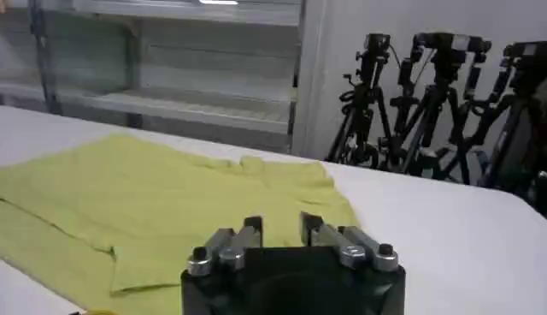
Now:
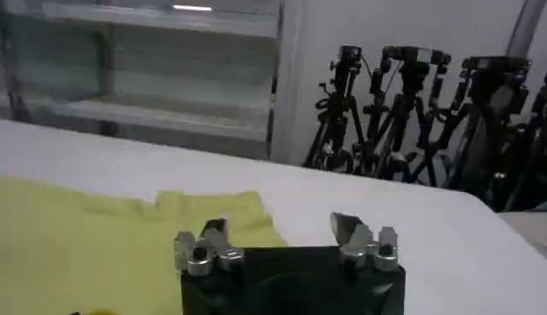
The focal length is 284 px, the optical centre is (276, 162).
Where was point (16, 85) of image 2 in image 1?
[50, 79]
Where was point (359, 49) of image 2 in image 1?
[387, 37]
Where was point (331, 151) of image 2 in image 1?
[355, 146]
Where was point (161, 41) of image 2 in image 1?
[185, 34]
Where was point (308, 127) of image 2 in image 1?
[331, 120]
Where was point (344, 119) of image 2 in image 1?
[369, 112]
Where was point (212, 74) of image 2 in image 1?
[235, 66]
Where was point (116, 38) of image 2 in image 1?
[142, 32]
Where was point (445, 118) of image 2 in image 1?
[482, 111]
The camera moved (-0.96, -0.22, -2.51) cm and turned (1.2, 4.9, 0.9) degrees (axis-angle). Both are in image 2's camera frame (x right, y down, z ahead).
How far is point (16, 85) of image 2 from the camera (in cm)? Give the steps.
Match in image 1: (50, 79)
Lens distortion: small
Corrected for the turn = (50, 79) rotated by (-1.2, -4.9, -0.9) degrees = (8, 83)
Shift in x = 8 − 16 = -8 px, too small to triangulate
Estimated depth ≈ 101.8 cm
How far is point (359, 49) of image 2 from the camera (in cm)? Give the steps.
Match in image 1: (387, 37)
Lens distortion: small
Corrected for the turn = (387, 37) rotated by (-1.2, -4.9, -0.9) degrees = (357, 46)
Shift in y = 46 − 49 = -3 px, too small to triangulate
Estimated depth ≈ 96.1 cm
